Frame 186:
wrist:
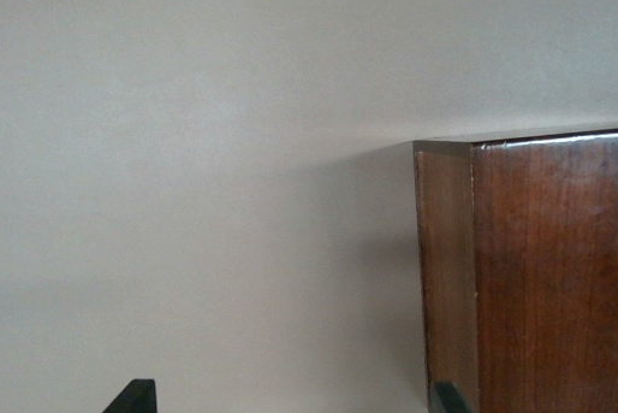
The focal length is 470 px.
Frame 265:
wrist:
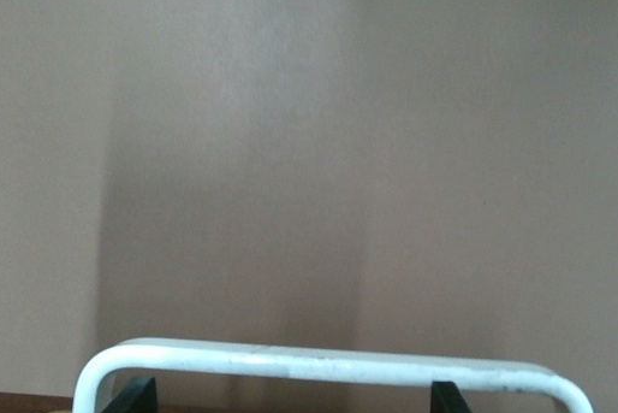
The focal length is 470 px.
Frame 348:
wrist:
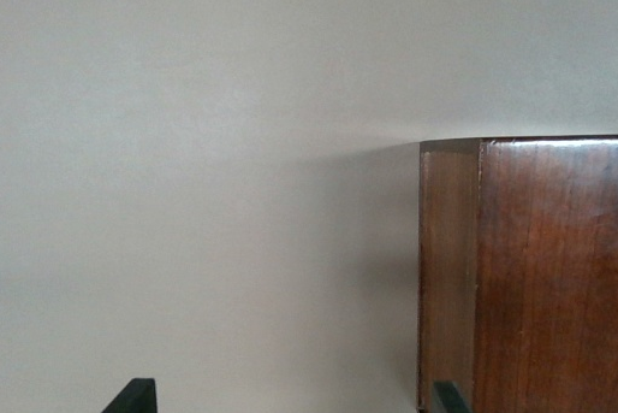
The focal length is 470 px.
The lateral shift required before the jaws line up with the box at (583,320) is 21.6 centimeters right.
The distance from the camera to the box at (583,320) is 36.5 centimeters.
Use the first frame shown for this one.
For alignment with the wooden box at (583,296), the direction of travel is right.
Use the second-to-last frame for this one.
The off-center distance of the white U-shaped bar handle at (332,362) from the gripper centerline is 1.4 centimeters right.
